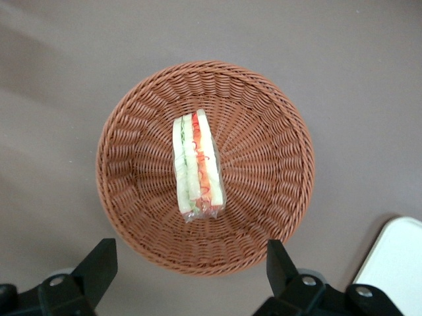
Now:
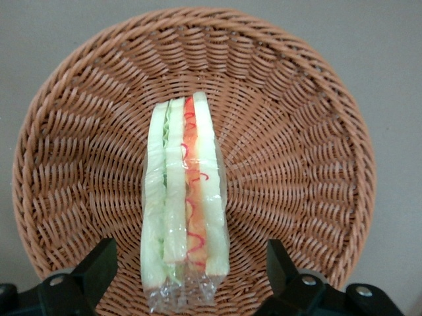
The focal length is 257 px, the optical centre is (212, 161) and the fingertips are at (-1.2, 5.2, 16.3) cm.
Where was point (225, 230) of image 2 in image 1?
[220, 184]
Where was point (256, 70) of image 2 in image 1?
[234, 91]
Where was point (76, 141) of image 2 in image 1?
[127, 147]
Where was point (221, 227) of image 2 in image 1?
[217, 182]
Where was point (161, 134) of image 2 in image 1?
[180, 137]
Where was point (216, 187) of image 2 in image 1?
[214, 162]
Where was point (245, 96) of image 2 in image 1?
[230, 108]
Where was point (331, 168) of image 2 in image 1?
[288, 148]
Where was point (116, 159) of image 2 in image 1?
[152, 156]
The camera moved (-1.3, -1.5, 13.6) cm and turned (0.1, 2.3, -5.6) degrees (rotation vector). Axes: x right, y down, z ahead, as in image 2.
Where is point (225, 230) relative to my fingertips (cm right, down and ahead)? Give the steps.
In image 1: (220, 184)
Lens distortion: small
Corrected for the turn = (220, 184) rotated by (-0.1, -2.3, 5.6) degrees = (207, 185)
Parallax in y = 185 - 230 = -45 px
Pixels from centre = 185 - 161 = 24 px
Depth = (focal length × move down - pixels from centre × move ahead) / parallax = (257 × (-1.5) - 24 × 13.6) / (-45) = (-385.5 - 326.4) / (-45) = -711.9 / (-45) = 15.8 cm
Right of the camera = (x - centre x) × depth / focal length = (225 - 212) × 15.8 / 257 = 0.8 cm
Down from the camera = (y - centre y) × depth / focal length = (230 - 161) × 15.8 / 257 = 4.2 cm
Offset = (right, down, depth) - fingertips = (0.8, 4.2, 15.8) - (-1.2, 5.2, 16.3) = (2.0, -1.0, -0.5) cm
If I closed now, would that point be between the fingertips? maybe
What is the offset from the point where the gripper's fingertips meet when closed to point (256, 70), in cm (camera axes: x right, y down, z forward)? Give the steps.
In image 1: (234, 91)
Lens distortion: small
Corrected for the turn = (234, 91) rotated by (-0.1, -2.3, 5.6) degrees = (230, 94)
Parallax in x = 230 - 256 = -26 px
Pixels from centre = 230 - 212 = 18 px
Depth = (focal length × move right - pixels from centre × move ahead) / parallax = (257 × (-1.3) - 18 × 13.6) / (-26) = (-334.1 - 244.8) / (-26) = -578.9 / (-26) = 22.3 cm
Right of the camera = (x - centre x) × depth / focal length = (256 - 212) × 22.3 / 257 = 3.8 cm
Down from the camera = (y - centre y) × depth / focal length = (70 - 161) × 22.3 / 257 = -7.9 cm
Offset = (right, down, depth) - fingertips = (3.8, -7.9, 22.3) - (-1.2, 5.2, 16.3) = (5.0, -13.1, 6.0) cm
If I closed now, would that point be between the fingertips? no
